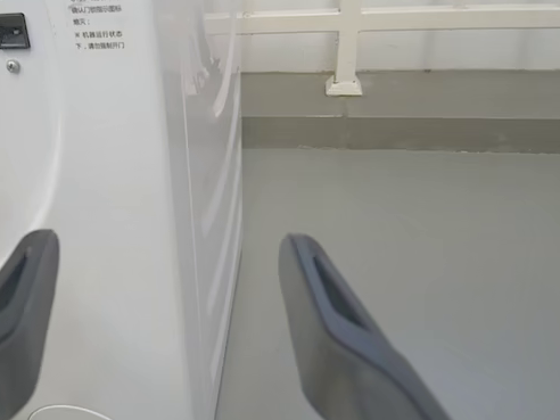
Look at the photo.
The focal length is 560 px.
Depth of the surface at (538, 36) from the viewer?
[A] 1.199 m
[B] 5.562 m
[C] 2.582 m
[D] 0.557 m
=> [A] 1.199 m
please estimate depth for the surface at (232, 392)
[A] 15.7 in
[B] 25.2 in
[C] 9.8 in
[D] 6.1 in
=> [B] 25.2 in
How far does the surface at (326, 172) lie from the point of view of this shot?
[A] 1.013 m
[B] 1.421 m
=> [A] 1.013 m
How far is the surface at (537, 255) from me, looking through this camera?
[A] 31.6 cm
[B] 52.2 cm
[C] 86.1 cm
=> [C] 86.1 cm
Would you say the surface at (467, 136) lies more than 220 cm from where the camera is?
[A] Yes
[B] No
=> [B] No
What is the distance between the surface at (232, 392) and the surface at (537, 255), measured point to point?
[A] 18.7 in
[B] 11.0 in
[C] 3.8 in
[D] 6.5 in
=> [A] 18.7 in
